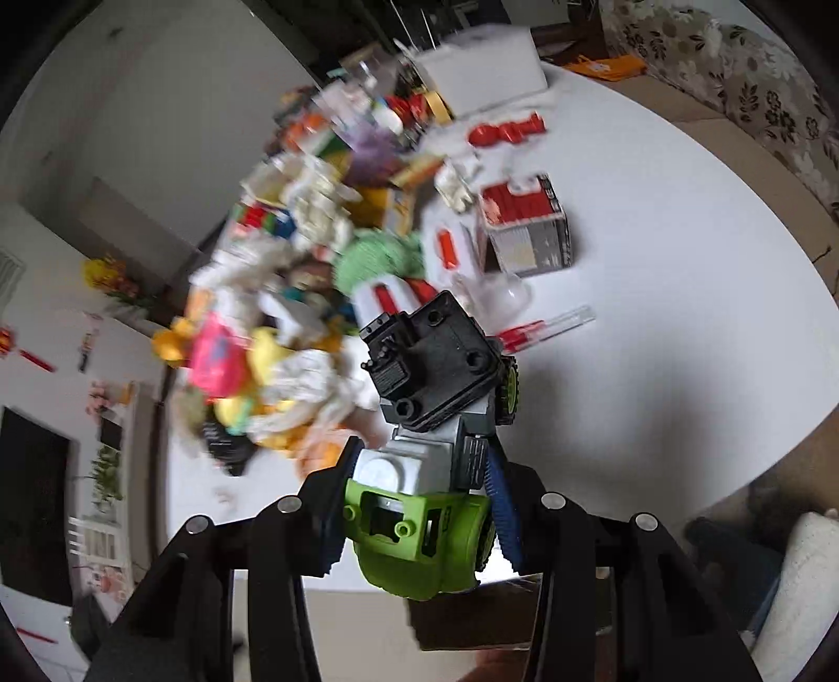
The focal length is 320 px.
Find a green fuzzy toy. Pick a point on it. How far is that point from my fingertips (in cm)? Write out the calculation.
Where the fingertips would meet: at (425, 453), depth ≈ 12.9 cm
Green fuzzy toy: at (377, 252), depth ≈ 23.3 cm
Forward = object depth - fingertip depth = 23.3 - 12.9 = 10.4 cm
Right of the fingertips ≈ -3.5 cm
Down from the fingertips ≈ -12.2 cm
Straight-line distance = √(forward² + right² + down²) = √(10.4² + (-3.5)² + (-12.2)²) = 16.4 cm
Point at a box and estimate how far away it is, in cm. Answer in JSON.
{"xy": [523, 216], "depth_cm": 17.3}
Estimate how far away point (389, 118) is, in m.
0.339
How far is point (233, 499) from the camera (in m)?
0.270
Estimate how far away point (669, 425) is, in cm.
14.1
